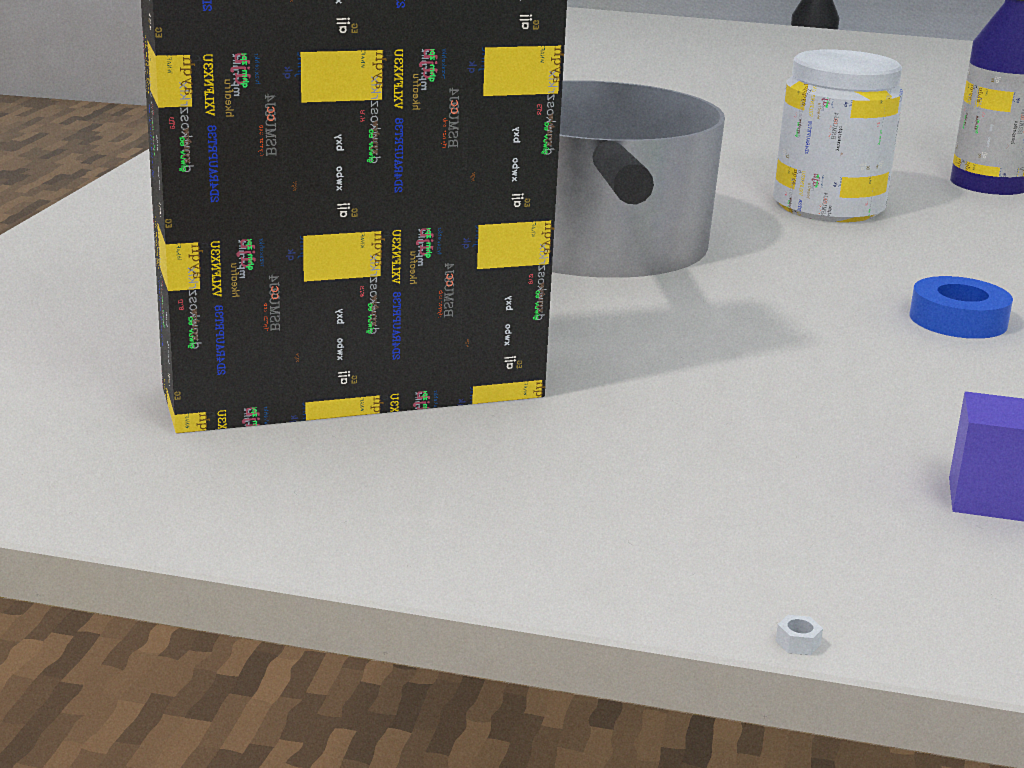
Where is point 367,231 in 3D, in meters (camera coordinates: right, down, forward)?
(-0.073, -0.077, 0.768)

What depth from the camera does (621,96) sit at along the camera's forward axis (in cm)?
113.5

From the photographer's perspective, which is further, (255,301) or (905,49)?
(905,49)

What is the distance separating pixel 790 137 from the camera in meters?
1.15

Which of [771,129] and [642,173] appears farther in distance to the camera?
[771,129]

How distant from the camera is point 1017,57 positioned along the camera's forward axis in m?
1.20

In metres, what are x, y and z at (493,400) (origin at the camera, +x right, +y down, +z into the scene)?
(-0.010, 0.009, 0.831)

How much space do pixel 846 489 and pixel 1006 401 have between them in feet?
0.29

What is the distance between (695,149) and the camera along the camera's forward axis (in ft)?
3.31

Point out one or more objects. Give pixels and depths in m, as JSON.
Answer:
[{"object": "pot", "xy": [674, 164], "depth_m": 1.001}, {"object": "nut", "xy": [799, 634], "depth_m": 0.619}]

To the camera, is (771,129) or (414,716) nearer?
(771,129)

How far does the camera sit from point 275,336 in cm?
77.6

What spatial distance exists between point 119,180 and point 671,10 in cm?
128.8

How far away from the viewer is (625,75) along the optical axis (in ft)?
5.21

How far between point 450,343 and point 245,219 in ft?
0.43

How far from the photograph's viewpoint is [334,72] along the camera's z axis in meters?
0.73

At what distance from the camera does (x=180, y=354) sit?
76.3 centimetres

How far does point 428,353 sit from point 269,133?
0.484 feet
